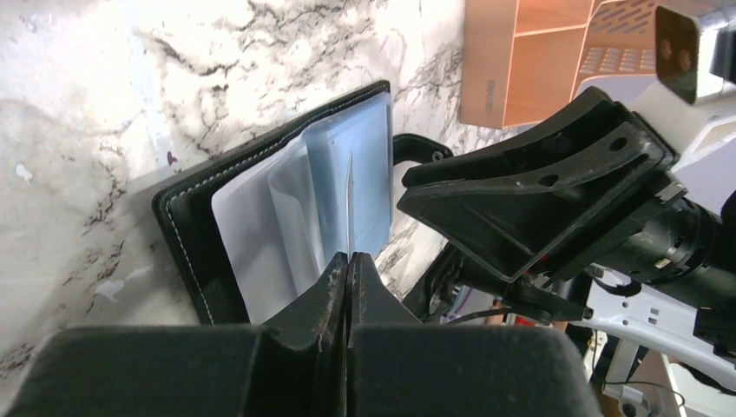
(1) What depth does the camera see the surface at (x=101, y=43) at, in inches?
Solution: 4.0 inches
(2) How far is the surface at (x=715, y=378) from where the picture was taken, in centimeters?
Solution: 37.4 centimeters
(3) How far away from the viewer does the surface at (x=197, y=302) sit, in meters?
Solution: 0.144 meters
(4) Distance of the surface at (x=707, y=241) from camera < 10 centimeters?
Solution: no
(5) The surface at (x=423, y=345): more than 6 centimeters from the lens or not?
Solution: no
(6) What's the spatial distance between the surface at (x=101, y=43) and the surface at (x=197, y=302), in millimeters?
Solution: 92 millimeters
